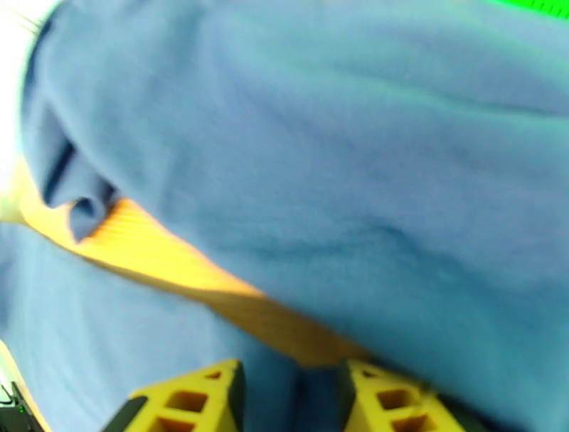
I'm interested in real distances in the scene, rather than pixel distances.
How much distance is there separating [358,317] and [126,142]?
141mm

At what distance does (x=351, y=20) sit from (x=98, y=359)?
0.879 ft

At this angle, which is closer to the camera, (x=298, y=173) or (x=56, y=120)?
(x=298, y=173)

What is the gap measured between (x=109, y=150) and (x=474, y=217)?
0.559 feet

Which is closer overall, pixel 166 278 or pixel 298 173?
pixel 298 173

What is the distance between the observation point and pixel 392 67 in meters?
0.117

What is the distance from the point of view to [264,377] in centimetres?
11.0

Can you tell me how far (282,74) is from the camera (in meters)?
0.112

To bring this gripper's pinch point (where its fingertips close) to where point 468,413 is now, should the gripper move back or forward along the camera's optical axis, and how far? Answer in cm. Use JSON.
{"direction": "back", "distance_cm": 3.9}

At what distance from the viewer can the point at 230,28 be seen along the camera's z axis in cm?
13.6

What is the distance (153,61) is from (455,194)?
6.52 inches

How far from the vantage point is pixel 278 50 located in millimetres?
125

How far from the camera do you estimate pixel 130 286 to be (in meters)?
0.157

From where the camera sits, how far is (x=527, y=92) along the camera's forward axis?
9.1cm

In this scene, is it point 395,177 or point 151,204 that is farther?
point 151,204

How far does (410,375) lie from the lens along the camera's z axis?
7.4cm

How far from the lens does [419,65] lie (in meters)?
0.113

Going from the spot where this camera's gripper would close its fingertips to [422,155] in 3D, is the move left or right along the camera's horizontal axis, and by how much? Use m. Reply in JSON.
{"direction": "right", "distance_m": 0.041}

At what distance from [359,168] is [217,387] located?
3.35 inches

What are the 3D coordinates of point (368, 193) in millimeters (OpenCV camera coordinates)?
(27, -11, 104)

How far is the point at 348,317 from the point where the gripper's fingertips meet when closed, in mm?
25

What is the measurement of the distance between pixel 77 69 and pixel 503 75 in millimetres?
229

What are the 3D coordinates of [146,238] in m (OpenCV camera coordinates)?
(-0.085, 0.008, 0.161)

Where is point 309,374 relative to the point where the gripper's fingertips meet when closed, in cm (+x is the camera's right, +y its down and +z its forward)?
(0.5, 1.2, 2.0)

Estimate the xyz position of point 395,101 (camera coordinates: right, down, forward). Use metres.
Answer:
(0.035, -0.041, 0.091)
